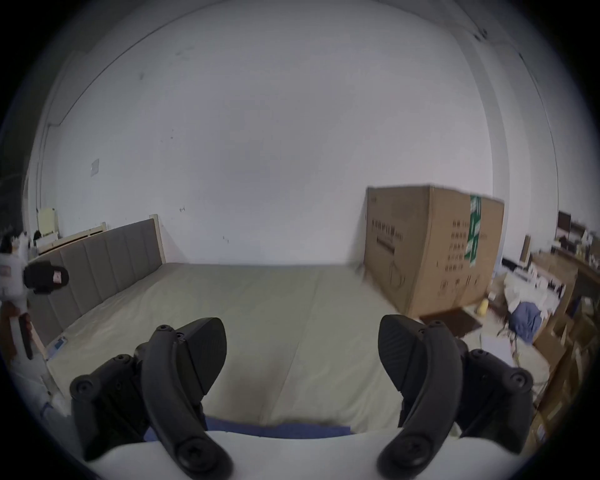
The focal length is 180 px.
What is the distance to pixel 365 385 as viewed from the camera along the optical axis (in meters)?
0.333

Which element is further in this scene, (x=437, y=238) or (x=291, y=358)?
(x=437, y=238)

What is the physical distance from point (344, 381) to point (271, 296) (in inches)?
19.59

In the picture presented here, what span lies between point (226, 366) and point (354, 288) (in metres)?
0.655

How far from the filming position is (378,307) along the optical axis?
0.666m

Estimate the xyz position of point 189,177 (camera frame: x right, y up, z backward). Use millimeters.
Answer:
(-749, 428, -1018)

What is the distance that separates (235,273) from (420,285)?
942mm

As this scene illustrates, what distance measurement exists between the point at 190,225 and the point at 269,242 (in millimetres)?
587

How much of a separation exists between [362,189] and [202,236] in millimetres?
1108

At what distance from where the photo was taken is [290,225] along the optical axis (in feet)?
3.613

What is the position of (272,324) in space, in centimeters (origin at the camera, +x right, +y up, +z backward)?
(-9.7, -30.1, -58.5)

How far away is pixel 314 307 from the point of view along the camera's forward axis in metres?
0.692

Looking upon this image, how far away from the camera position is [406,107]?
2.828 ft

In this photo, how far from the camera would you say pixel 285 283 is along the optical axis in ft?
2.930

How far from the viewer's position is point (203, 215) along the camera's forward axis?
108.5cm

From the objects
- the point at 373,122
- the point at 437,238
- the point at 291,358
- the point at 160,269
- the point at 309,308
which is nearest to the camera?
the point at 291,358

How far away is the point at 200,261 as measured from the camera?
1.163 meters

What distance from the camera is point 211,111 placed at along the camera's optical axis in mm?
898

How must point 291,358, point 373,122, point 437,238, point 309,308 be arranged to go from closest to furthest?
point 291,358
point 437,238
point 309,308
point 373,122

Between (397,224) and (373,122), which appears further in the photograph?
(373,122)

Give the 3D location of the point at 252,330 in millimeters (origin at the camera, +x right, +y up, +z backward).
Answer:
(-164, -309, -549)

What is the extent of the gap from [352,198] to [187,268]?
3.882ft
